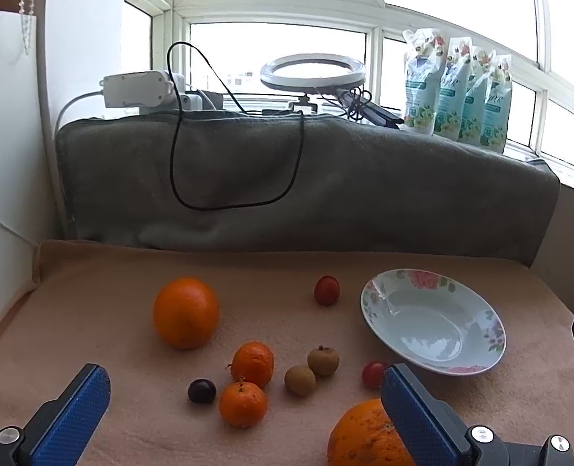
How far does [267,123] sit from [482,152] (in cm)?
32.5

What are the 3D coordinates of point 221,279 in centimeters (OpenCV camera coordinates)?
(-8.2, 5.8, 39.6)

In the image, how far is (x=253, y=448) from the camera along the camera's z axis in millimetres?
198

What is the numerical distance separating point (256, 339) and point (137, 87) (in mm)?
353

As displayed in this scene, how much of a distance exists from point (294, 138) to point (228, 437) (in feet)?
1.08

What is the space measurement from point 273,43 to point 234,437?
1.18 metres

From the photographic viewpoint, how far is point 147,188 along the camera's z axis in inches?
15.69

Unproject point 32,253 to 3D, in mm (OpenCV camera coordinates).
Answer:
(-346, 17, 342)

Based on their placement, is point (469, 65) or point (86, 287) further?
point (469, 65)

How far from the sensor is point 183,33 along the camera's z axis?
94.1 centimetres

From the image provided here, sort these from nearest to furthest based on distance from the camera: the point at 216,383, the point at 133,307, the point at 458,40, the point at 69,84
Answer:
the point at 216,383
the point at 133,307
the point at 69,84
the point at 458,40

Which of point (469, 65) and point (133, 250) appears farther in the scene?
point (469, 65)

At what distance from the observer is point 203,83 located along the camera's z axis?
1.08 metres

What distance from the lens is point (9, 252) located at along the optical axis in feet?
0.95

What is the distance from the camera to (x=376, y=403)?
0.19 m

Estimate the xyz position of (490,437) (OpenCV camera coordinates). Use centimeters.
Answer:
(5.7, 5.0, 6.0)

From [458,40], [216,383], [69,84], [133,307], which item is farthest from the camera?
[458,40]

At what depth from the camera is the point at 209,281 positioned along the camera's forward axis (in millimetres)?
389

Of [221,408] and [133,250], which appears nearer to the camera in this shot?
[221,408]

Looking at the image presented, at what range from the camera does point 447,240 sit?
469mm

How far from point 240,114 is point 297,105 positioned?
393mm

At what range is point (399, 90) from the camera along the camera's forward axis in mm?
1108

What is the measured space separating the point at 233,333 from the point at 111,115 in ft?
1.18
